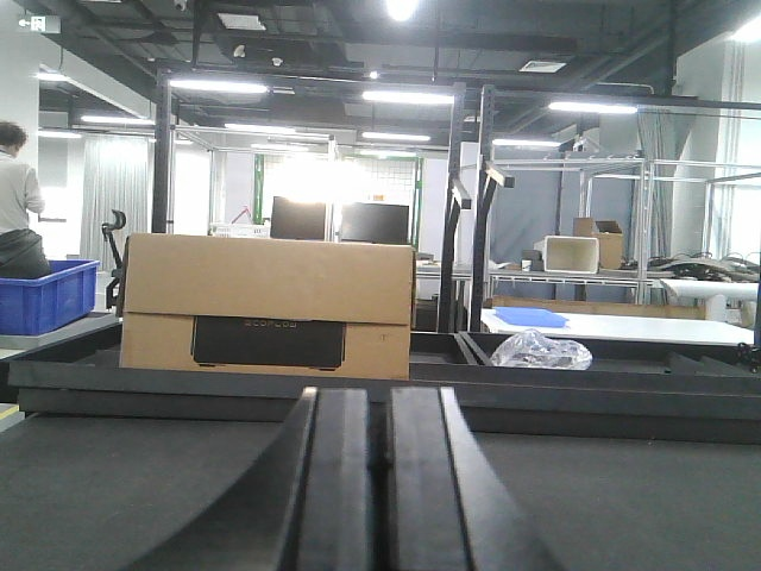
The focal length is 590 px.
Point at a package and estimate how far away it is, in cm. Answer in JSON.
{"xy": [212, 303], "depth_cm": 96.1}
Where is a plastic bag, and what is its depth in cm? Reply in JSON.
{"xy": [529, 350], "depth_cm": 172.3}
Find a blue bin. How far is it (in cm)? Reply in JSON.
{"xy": [36, 306], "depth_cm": 160.4}
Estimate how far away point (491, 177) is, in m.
1.607
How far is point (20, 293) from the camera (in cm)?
158.4
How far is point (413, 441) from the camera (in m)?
0.092
